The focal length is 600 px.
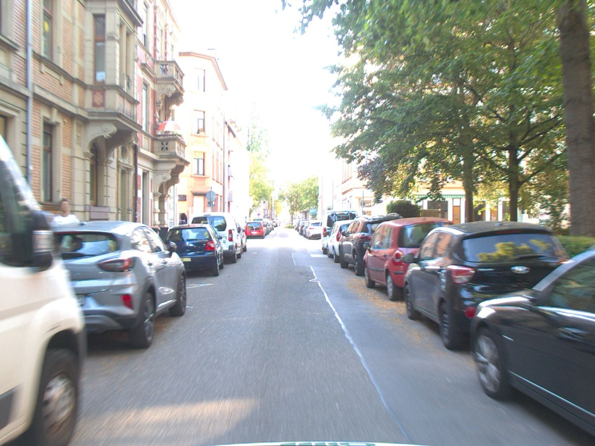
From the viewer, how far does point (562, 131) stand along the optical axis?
15480 mm

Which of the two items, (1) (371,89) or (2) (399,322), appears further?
(1) (371,89)

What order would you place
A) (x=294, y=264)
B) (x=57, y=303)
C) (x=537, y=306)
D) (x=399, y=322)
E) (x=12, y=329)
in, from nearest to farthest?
(x=12, y=329) < (x=57, y=303) < (x=537, y=306) < (x=399, y=322) < (x=294, y=264)

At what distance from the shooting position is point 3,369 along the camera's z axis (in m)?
3.25

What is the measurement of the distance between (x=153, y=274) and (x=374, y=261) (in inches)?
286

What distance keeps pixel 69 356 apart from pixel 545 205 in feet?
57.3

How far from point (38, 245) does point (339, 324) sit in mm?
5793

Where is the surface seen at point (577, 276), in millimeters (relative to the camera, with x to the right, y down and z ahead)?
(2018, 367, 4334)

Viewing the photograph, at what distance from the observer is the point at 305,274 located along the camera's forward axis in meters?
17.2

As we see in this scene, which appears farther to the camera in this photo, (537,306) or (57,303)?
(537,306)

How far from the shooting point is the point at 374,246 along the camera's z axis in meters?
14.0

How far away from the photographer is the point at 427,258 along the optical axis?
901 centimetres

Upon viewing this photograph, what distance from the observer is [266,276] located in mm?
16271

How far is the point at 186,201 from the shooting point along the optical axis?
4872cm

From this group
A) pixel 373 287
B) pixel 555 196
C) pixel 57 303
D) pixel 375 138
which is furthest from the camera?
pixel 375 138

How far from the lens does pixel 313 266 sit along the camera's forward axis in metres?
20.3

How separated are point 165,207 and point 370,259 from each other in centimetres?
1844

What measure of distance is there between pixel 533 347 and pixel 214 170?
163 feet

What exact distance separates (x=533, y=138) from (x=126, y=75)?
14.8 meters

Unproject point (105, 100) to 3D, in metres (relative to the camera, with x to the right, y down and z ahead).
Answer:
(-5.94, -3.61, 18.57)

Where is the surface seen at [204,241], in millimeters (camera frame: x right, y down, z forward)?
(-2616, 492, 16949)

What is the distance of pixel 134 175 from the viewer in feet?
81.3
